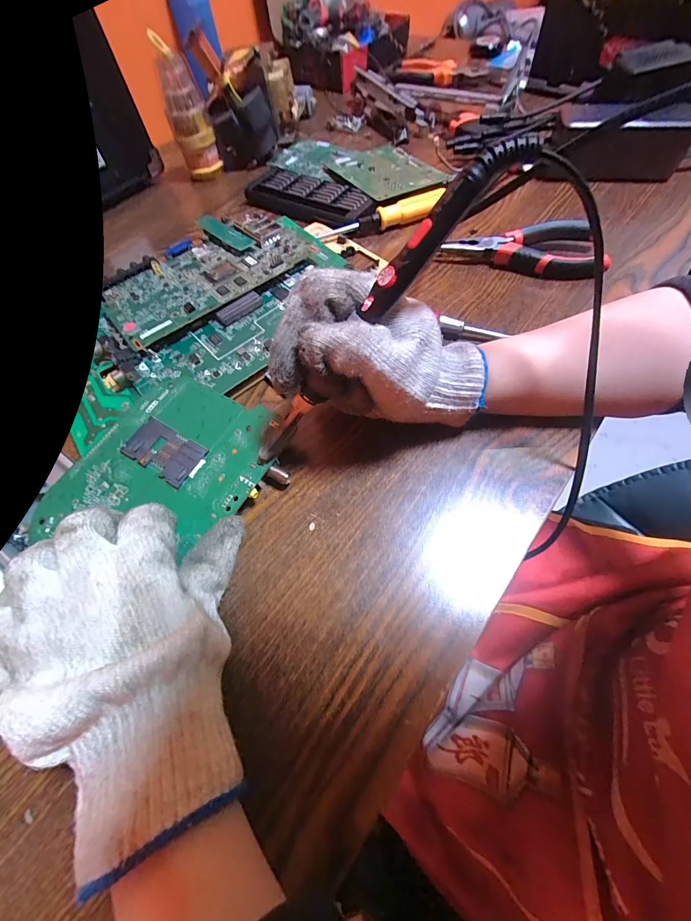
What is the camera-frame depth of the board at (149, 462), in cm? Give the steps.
Edges: (31, 545), (198, 382)
Physical size parallel to the image plane ≈ 15.4 cm
Apparent size = sqrt((198 - 31)^2 + (545 - 382)^2) = 233 px
Focal length ≈ 350 px
Distance = focal length * physical size / apparent size = 350 * 15.4 / 233 = 23.1 cm
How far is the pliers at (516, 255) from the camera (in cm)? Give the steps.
Edges: (437, 257), (591, 246)
Physical size parallel to the image plane ≈ 15.1 cm
Apparent size = sqrt((591 - 437)^2 + (257 - 246)^2) = 154 px
Distance = focal length * physical size / apparent size = 350 * 15.1 / 154 = 34.3 cm
